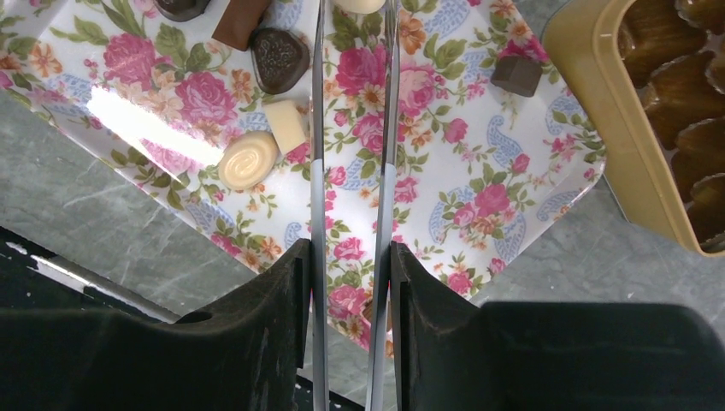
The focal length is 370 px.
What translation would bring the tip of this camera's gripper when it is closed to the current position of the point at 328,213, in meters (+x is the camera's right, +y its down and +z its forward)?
(-0.020, -0.012, 0.088)

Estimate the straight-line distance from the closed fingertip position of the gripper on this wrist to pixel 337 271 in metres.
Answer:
0.109

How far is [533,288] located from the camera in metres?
0.293

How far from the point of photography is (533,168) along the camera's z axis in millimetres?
253

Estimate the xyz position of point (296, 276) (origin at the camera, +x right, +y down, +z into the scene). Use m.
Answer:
(-0.022, 0.022, 0.112)

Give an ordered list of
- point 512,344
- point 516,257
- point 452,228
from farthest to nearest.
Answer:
point 516,257, point 452,228, point 512,344

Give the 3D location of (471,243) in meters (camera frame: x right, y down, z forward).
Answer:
(0.073, 0.028, 0.265)

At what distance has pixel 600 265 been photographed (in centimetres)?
29.8

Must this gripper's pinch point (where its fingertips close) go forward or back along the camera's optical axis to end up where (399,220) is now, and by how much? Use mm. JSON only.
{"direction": "forward", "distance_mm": 99}

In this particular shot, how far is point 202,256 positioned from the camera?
23.7 centimetres

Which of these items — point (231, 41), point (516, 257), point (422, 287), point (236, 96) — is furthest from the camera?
point (516, 257)

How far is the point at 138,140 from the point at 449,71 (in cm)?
18.2

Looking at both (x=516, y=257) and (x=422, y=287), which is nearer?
(x=422, y=287)

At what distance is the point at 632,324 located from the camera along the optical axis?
32 mm

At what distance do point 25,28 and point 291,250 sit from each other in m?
0.173

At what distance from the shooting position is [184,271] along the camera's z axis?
23.9 cm

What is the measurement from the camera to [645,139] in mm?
201

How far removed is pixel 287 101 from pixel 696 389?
0.186 meters

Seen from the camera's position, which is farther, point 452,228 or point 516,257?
point 516,257

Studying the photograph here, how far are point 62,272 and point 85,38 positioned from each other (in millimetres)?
139

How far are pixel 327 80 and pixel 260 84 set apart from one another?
3.7 cm

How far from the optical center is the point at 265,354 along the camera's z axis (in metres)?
0.078

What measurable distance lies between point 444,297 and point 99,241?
0.227 m

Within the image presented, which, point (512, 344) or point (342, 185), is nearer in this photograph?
point (512, 344)

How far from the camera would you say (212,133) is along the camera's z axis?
21.0 centimetres

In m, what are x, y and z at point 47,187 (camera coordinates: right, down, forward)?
(-0.182, -0.009, 0.208)

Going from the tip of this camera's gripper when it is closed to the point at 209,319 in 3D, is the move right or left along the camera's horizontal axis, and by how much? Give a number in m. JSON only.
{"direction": "left", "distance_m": 0.025}
